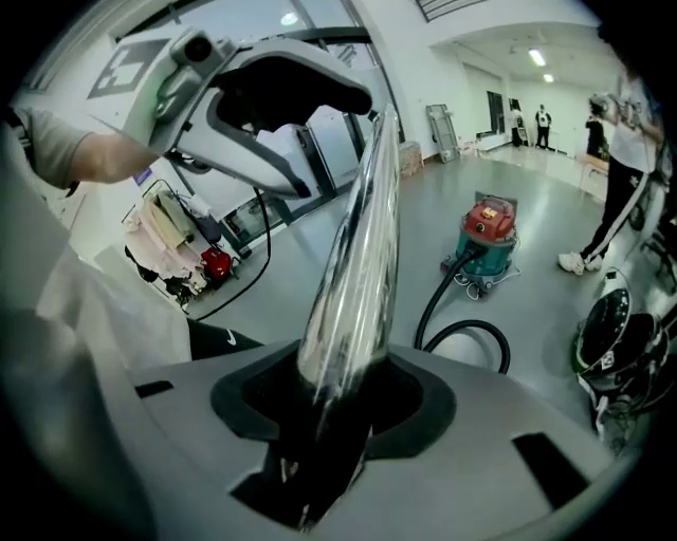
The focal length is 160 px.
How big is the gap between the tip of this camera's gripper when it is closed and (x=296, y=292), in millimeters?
1289

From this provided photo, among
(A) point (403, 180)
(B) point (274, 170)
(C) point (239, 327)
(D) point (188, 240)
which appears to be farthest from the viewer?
(A) point (403, 180)

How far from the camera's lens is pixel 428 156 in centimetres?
250.4

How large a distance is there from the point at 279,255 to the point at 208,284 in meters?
1.135

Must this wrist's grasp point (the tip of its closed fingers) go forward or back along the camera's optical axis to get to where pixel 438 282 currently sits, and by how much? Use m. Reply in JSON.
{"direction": "forward", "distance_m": 0.810}

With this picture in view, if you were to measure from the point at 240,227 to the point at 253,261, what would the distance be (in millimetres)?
767

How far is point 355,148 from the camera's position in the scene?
2.300 meters

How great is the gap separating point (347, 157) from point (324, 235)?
151.5 cm

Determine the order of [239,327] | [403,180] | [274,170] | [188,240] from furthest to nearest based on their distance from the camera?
1. [403,180]
2. [188,240]
3. [239,327]
4. [274,170]

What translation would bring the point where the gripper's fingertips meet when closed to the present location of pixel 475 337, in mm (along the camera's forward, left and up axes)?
(503, -720, -316)

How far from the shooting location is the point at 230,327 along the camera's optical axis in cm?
131.4

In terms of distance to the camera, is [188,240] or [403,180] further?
[403,180]

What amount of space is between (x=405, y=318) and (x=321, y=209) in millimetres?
2138

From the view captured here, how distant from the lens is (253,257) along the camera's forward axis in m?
2.209

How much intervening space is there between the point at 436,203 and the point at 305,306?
5.704ft

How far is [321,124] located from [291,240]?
71.17 inches

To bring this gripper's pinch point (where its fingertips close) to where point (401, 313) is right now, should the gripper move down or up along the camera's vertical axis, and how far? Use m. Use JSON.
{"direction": "down", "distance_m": 0.233}

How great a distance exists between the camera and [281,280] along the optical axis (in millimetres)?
1534

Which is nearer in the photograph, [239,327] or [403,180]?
[239,327]

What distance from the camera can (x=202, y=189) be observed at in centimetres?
178.6

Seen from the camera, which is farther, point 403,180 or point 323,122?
point 403,180

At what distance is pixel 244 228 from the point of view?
2435 mm

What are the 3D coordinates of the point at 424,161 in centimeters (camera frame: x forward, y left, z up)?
(252.8, -174.6, 200.0)

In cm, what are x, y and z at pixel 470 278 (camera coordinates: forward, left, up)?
(78.4, -81.1, -8.2)

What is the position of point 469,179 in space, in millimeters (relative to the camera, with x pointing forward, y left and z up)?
(1711, -1918, 1218)

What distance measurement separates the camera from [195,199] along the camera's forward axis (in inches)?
54.64

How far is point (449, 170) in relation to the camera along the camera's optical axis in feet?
6.846
